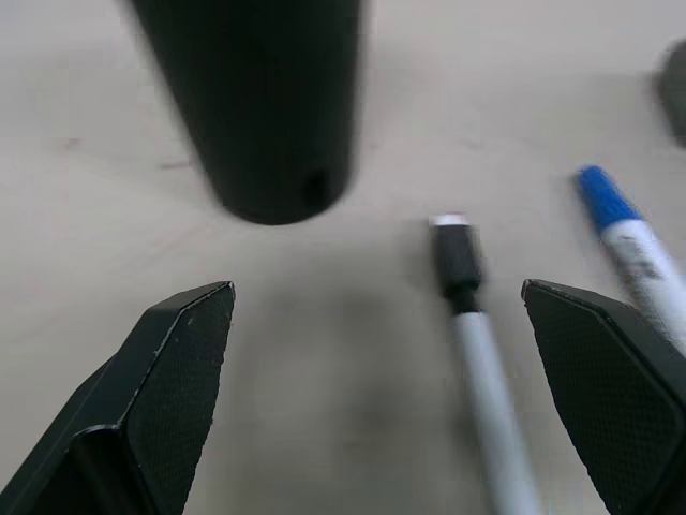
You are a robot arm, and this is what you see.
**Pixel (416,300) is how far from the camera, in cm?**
Roughly 13.6 cm

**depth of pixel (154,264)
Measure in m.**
Roughly 0.144 m

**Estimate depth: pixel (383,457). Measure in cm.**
Roughly 10.7 cm

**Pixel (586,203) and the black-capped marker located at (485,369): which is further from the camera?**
Pixel (586,203)

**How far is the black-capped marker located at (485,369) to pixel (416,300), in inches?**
Roughly 1.2 in

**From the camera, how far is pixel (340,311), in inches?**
Roughly 5.2 in

